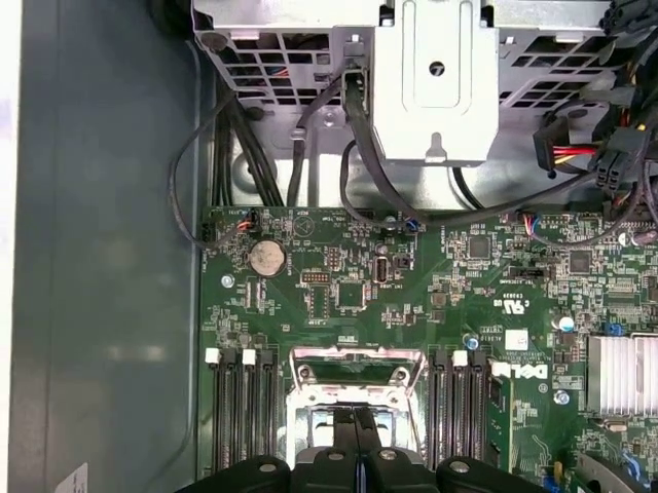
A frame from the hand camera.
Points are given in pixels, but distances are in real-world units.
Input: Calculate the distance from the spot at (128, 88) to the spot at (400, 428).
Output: The 3D distance between the spot at (128, 88) and the spot at (400, 428) comes to 214 mm.
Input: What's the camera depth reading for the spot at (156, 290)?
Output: The distance from the camera to the spot at (156, 290) is 190 mm.
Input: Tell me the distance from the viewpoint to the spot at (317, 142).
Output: The camera is separated from the spot at (317, 142) by 253 mm.
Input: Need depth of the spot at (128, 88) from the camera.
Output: The camera is separated from the spot at (128, 88) by 160 mm.
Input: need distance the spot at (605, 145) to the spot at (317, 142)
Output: A straight line from the spot at (605, 145) to the spot at (317, 142) would be 153 mm long.
